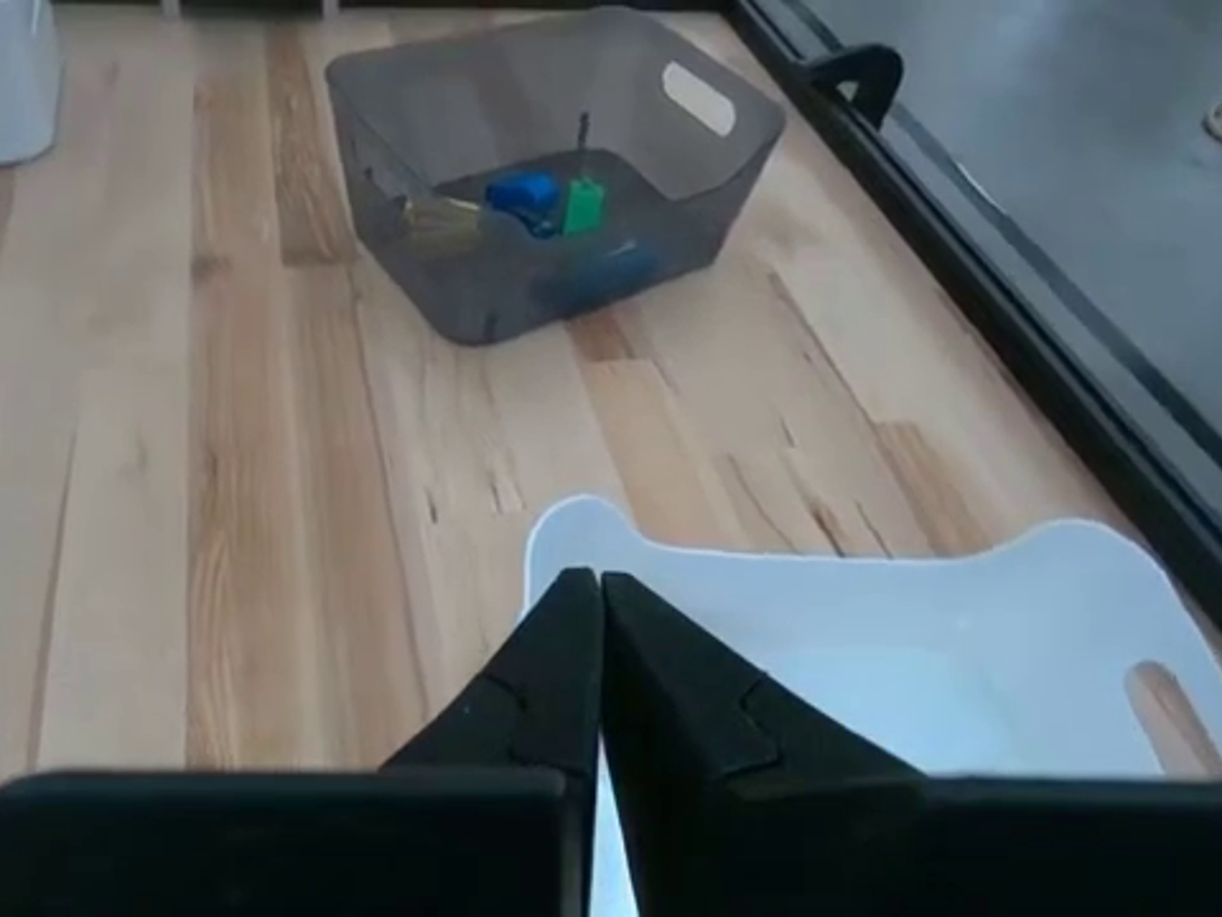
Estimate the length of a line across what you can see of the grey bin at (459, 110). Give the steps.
Physical span ≈ 21.3 cm
Edges: (353, 211), (776, 133)
Span in the image = √((776 − 353)² + (211 − 133)²) = 430 px
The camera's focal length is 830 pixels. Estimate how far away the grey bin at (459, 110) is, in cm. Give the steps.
Depth = focal length × physical span ÷ span in the image = 830 × 21.3 ÷ 430 = 41.1 cm
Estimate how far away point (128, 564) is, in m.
0.302
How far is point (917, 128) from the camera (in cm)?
248.4
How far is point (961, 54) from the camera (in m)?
2.831
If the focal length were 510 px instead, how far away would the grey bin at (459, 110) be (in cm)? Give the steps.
Depth = focal length × physical span ÷ span in the image = 510 × 21.3 ÷ 430 = 25.3 cm
